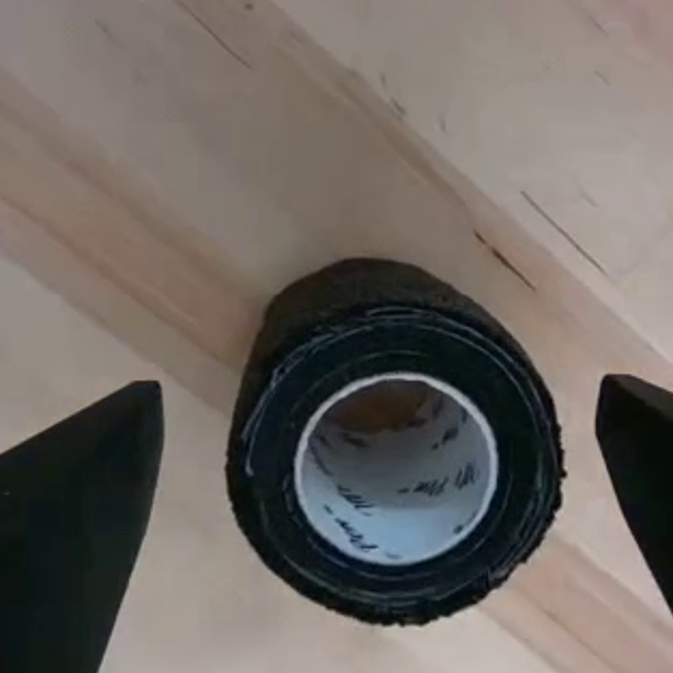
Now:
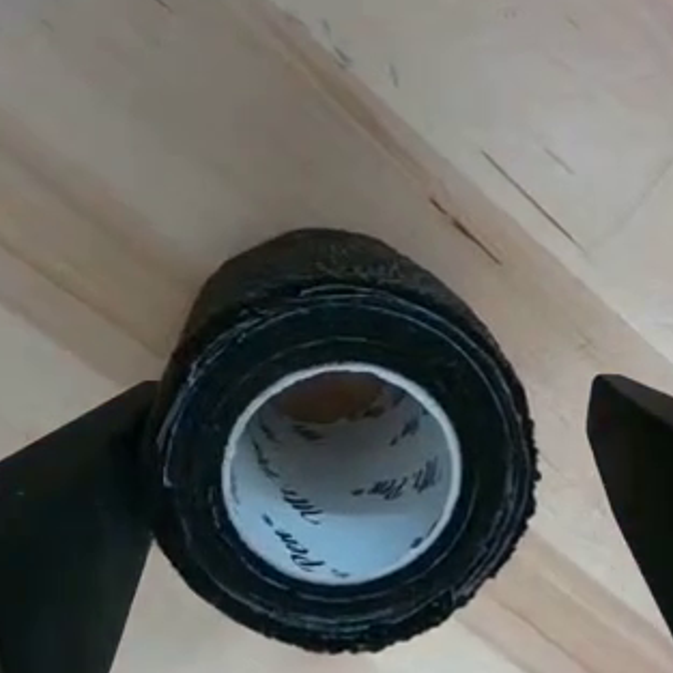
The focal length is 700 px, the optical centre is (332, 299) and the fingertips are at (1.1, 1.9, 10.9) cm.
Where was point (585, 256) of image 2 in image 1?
[613, 285]
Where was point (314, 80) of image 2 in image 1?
[373, 128]
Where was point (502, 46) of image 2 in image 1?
[539, 98]
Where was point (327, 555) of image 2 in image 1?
[380, 541]
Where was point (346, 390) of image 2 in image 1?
[397, 399]
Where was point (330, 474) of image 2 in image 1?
[377, 475]
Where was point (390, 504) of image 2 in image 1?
[433, 499]
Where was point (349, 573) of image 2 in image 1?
[399, 555]
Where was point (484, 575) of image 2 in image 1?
[517, 559]
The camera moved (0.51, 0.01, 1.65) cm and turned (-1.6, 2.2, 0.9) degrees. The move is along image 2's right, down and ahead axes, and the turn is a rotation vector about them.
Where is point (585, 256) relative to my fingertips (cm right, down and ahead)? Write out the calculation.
Match in image 1: (613, 285)
Lens distortion: small
Without the rotation = (613, 285) rotated by (1.6, -2.2, -0.9) degrees = (582, 262)
Disparity in y = 262 - 256 = 6 px, too small to triangulate
Depth ≈ 13.5 cm
Right of the camera = (x - centre x) * depth / focal length = (585 - 332) * 13.5 / 700 = 4.9 cm
Down from the camera = (y - centre y) * depth / focal length = (256 - 299) * 13.5 / 700 = -0.8 cm
From the fingertips = (right, down, depth) - fingertips = (4.9, -0.8, 13.5) - (1.1, 1.9, 10.9) = (3.8, -2.7, 2.6) cm
Is that point where the fingertips would close? no
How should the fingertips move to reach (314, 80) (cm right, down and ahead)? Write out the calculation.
Match in image 1: (373, 128)
Lens distortion: small
Without the rotation = (373, 128) rotated by (1.6, -2.2, -0.9) degrees = (343, 107)
Disparity in x = 343 - 314 = 29 px
Pixels from centre = 343 - 332 = 11 px
Depth = (focal length * move right - pixels from centre * move ahead) / disparity = (700 * 0.51 - 11 * 1.65) / 29 = (357 - 18.15) / 29 = 338.85 / 29 = 11.7 cm
Right of the camera = (x - centre x) * depth / focal length = (314 - 332) * 11.7 / 700 = -0.3 cm
Down from the camera = (y - centre y) * depth / focal length = (80 - 299) * 11.7 / 700 = -3.7 cm
From the fingertips = (right, down, depth) - fingertips = (-0.3, -3.7, 11.7) - (1.1, 1.9, 10.9) = (-1.4, -5.6, 0.8) cm
Is that point where the fingertips would close? no
